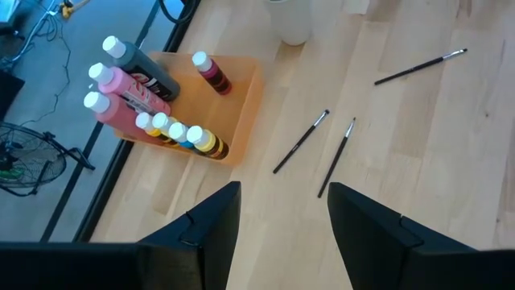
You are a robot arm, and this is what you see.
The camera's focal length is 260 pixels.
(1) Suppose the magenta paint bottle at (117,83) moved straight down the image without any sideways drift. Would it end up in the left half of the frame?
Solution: yes
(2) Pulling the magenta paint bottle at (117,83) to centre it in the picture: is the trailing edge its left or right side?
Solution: left
